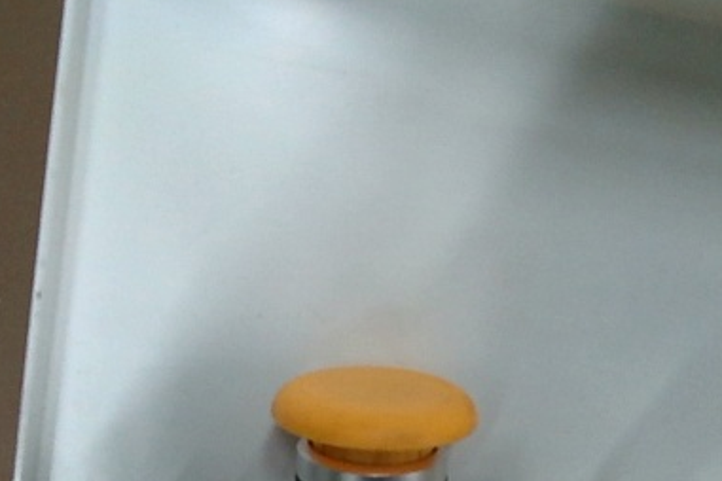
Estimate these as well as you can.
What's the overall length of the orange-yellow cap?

1.6in.

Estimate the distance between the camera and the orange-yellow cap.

5.6in.

